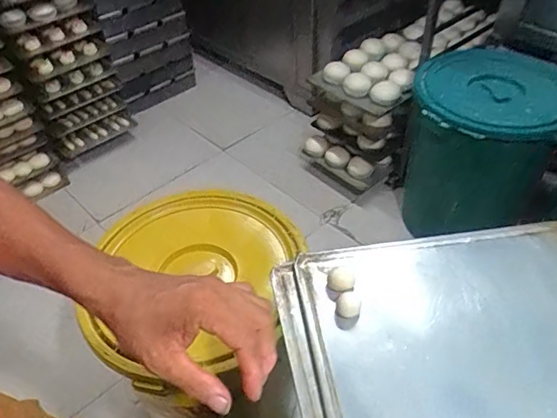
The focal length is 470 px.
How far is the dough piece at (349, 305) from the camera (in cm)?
47.1
